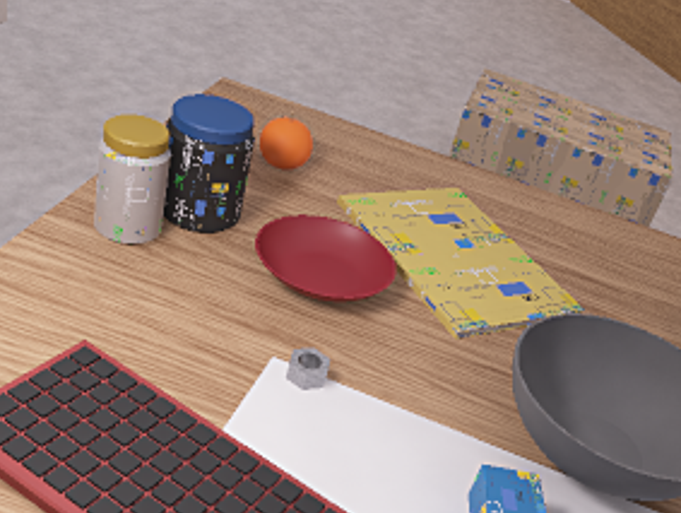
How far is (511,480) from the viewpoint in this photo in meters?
0.625

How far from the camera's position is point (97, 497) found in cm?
55.6

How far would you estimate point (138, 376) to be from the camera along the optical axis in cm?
66.0

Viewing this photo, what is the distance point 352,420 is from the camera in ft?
2.275

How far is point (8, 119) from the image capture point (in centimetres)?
234.7

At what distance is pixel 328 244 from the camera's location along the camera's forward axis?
0.893 metres

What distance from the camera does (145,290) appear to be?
77.7cm
